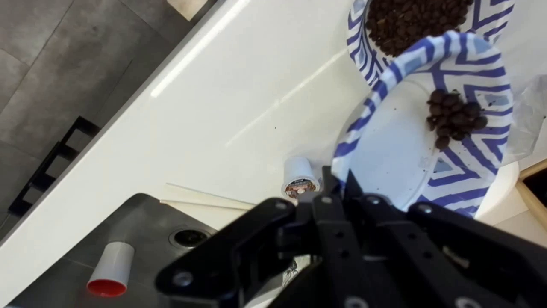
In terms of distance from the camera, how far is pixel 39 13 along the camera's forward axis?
1060mm

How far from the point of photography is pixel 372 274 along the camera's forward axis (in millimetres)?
88

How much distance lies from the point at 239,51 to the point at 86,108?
1237 mm

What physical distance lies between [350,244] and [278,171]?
0.355 metres

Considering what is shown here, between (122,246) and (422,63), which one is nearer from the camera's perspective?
(422,63)

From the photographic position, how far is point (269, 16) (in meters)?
0.307

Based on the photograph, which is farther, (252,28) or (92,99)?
(92,99)

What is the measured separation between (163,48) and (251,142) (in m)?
0.926

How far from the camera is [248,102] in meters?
0.371

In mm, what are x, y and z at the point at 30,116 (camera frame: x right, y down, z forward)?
(-1028, -160, 1313)

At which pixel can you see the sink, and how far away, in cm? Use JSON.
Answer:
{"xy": [142, 222], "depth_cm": 78.5}

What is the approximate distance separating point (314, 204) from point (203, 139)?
30.2cm

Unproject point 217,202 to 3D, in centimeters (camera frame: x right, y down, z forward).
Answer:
(-9.1, 7.3, 48.7)

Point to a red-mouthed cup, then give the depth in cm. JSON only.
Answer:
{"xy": [114, 261], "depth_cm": 78.8}

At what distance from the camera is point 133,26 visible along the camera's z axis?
1105mm

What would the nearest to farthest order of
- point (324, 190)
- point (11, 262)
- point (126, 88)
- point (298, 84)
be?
1. point (324, 190)
2. point (298, 84)
3. point (11, 262)
4. point (126, 88)

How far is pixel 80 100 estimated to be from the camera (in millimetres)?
1279

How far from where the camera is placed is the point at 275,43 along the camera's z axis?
0.325 m

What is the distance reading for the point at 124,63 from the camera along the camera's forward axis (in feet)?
3.909
